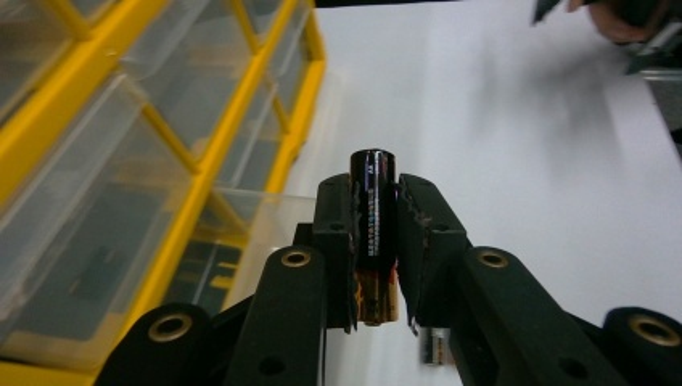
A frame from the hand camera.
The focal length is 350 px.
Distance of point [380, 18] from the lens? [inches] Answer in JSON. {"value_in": 19.5}
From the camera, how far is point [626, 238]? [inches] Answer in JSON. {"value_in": 11.1}
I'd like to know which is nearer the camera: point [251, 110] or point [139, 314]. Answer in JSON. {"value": "point [139, 314]"}
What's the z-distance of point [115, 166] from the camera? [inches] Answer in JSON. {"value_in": 6.4}
